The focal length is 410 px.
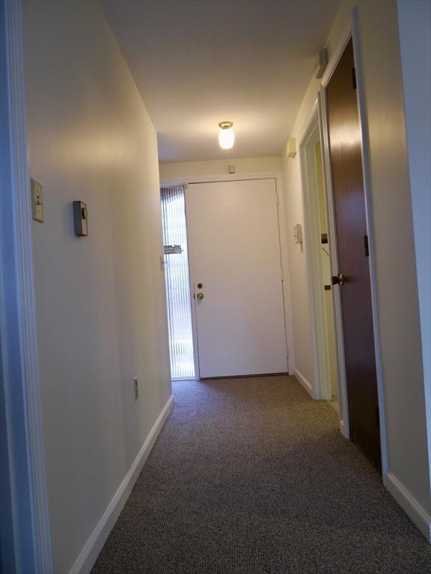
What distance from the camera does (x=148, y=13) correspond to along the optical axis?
6.41ft

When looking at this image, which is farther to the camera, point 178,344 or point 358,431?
point 178,344

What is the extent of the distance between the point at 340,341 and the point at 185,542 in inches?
53.4

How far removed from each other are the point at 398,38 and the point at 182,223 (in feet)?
9.98

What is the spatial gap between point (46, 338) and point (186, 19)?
1.75 meters

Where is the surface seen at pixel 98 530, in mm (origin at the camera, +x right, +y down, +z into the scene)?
(-409, 850, 1422)

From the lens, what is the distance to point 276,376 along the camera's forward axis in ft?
13.6

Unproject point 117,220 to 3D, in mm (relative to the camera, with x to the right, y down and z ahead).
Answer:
(-475, -326, 1983)

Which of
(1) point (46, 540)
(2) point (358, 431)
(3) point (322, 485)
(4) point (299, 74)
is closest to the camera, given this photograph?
(1) point (46, 540)

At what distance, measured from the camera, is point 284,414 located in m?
2.88

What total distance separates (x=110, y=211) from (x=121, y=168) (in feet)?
1.24

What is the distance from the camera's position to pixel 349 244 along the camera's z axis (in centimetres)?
208

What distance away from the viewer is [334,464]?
199 centimetres

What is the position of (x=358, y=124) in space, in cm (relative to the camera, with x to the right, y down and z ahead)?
(64, -73, 182)

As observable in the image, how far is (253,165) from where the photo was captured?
428 centimetres

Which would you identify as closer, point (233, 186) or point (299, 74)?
point (299, 74)

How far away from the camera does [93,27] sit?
177 centimetres

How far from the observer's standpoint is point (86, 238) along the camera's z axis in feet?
4.98

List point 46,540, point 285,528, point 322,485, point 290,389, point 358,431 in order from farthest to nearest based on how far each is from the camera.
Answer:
point 290,389
point 358,431
point 322,485
point 285,528
point 46,540

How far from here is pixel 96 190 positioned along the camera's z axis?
166 centimetres

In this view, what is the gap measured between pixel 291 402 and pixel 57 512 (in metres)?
2.31

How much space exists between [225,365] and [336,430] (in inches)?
71.9

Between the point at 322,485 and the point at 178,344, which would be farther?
the point at 178,344
